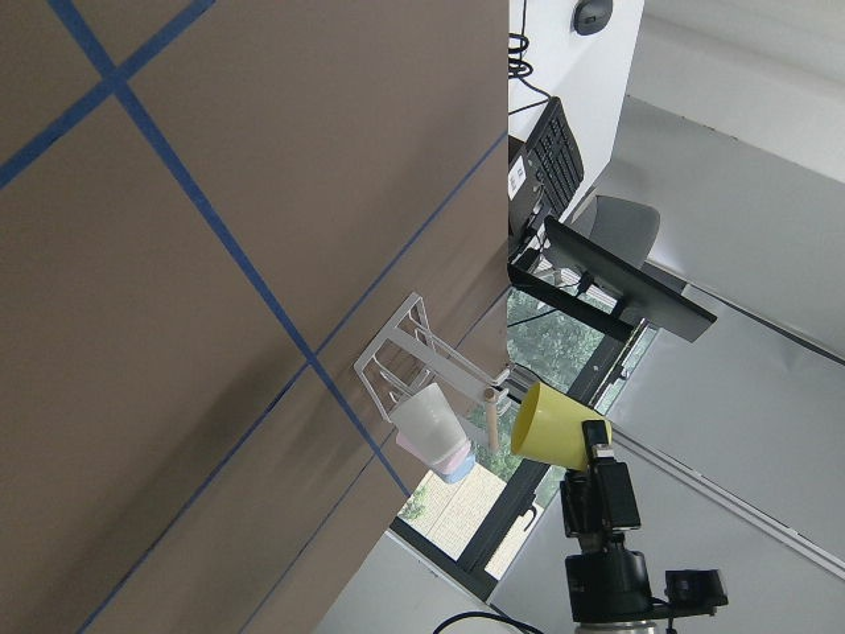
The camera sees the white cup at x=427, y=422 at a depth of 75.1 centimeters.
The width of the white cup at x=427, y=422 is 6.5 centimeters.
